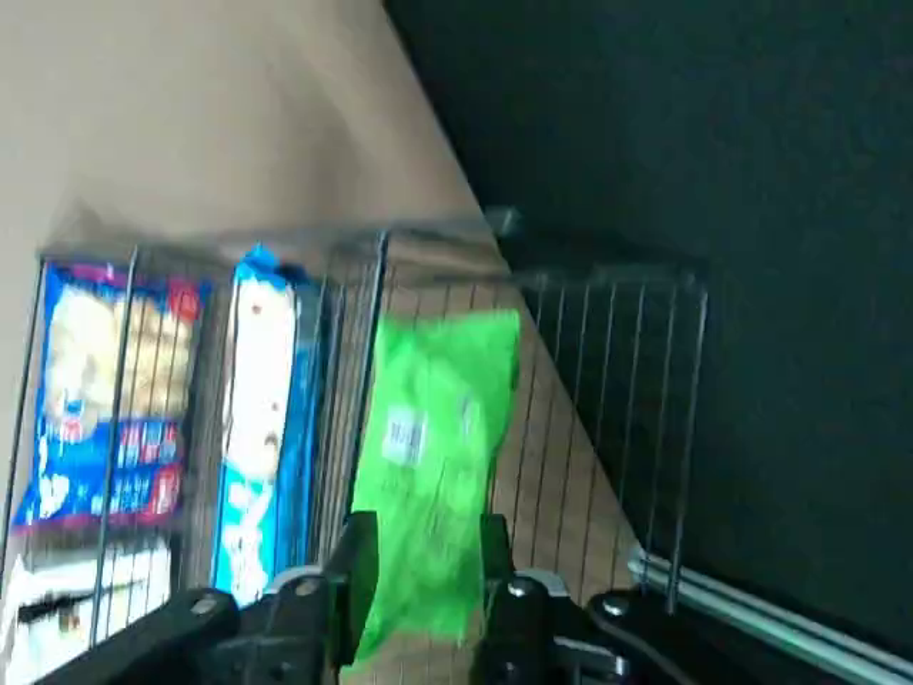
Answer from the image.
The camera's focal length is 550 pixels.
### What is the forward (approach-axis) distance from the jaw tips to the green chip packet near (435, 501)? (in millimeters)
23

